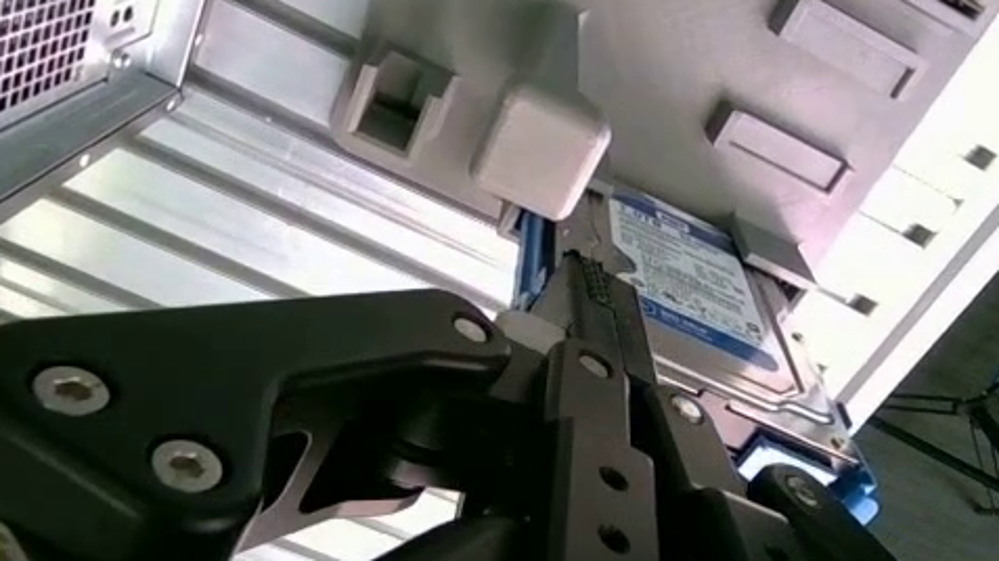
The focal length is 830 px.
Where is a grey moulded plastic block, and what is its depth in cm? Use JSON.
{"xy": [807, 21], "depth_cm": 30.6}
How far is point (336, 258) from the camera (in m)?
0.39
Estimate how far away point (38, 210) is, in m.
0.38
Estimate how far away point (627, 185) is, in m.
0.35
